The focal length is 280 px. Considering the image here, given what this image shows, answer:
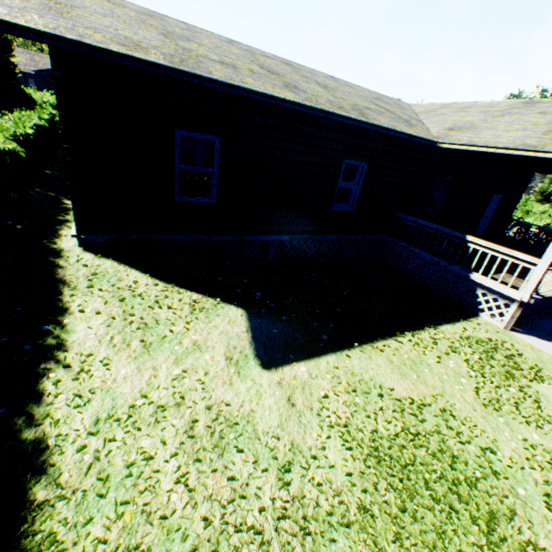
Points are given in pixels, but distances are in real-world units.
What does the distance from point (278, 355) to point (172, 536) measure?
9.34ft

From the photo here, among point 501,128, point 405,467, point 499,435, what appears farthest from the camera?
point 501,128

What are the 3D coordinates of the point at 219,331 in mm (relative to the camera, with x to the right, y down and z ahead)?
(-1087, 1071, 5312)

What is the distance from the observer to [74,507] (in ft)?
9.08

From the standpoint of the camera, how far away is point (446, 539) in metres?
3.06

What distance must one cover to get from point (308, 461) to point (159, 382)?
7.77 feet

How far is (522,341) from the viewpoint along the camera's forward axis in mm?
7320

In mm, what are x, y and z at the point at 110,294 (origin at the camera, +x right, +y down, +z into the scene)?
(-3284, 369, 5488)

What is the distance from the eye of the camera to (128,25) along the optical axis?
5.94 m

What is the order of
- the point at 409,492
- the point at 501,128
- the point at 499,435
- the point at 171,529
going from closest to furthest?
the point at 171,529, the point at 409,492, the point at 499,435, the point at 501,128

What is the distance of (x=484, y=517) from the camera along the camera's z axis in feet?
10.8

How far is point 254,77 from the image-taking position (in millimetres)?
6270

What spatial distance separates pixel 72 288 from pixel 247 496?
15.7 feet

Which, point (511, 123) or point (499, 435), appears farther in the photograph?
point (511, 123)

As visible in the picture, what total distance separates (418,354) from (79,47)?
8106 millimetres

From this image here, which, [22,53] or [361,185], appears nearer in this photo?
[361,185]

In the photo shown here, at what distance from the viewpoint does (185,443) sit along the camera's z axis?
3.50 meters

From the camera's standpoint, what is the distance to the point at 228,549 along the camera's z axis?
8.66 ft

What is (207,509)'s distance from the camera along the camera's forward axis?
9.52 ft

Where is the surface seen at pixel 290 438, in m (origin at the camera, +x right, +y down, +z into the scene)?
(0.20, 2.25, 3.82)

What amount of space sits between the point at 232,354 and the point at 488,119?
1147cm

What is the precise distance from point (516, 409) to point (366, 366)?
8.93 ft

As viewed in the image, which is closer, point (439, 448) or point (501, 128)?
point (439, 448)
